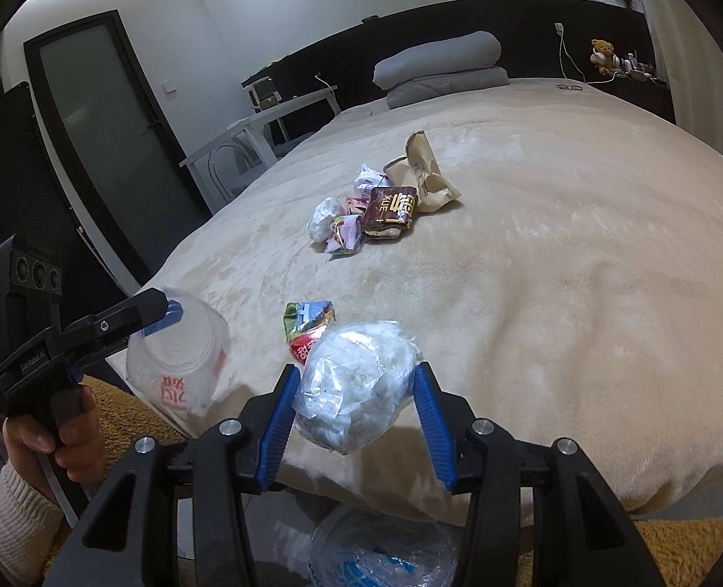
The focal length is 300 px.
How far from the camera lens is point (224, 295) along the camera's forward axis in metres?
0.385

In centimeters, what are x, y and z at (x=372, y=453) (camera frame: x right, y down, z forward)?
(0.8, 10.8, 18.0)

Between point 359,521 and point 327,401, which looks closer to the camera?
point 327,401

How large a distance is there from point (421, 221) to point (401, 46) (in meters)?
1.805

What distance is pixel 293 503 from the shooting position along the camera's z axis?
56.5cm

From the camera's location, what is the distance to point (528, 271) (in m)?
0.225

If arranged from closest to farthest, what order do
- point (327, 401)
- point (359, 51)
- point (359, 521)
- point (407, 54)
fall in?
point (327, 401)
point (359, 521)
point (407, 54)
point (359, 51)

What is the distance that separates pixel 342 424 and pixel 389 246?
0.732 feet

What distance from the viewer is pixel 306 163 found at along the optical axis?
765 mm

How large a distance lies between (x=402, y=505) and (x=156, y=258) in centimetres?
162.6

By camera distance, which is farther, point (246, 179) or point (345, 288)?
point (246, 179)

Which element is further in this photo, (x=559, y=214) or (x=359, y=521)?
(x=359, y=521)

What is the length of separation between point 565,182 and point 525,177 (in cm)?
5.8

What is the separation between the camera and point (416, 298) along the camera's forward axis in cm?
25.2

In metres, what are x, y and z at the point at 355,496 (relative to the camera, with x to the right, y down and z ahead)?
(-0.003, 0.152, 0.185)

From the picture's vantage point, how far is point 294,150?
1.146m

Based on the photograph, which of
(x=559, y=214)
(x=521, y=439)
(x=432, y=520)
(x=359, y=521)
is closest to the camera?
(x=521, y=439)

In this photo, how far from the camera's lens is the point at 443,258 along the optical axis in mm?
261

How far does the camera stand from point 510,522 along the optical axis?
0.041m

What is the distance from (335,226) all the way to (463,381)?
0.220 m

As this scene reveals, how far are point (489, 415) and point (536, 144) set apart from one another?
460 mm

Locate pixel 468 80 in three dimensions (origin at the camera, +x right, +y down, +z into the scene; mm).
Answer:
(513, -1011, 1070)

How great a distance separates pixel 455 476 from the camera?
0.201ft
